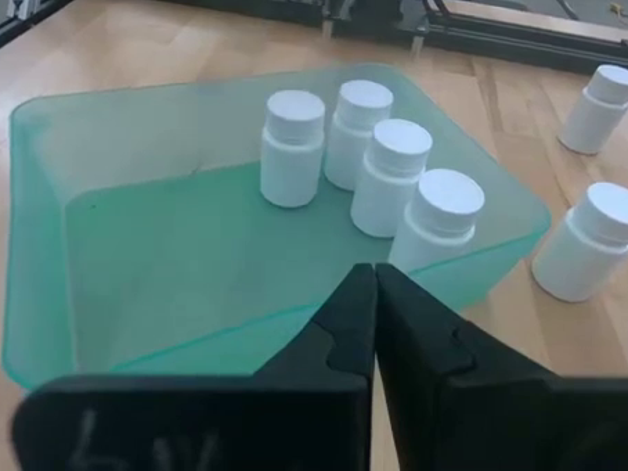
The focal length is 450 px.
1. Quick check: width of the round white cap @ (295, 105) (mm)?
34 millimeters
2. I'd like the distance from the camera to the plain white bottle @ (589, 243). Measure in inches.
10.1 inches
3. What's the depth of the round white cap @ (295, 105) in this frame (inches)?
10.9 inches
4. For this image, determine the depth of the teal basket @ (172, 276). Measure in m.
0.262 meters
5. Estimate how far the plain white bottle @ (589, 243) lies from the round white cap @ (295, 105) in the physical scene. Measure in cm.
19.0 centimeters
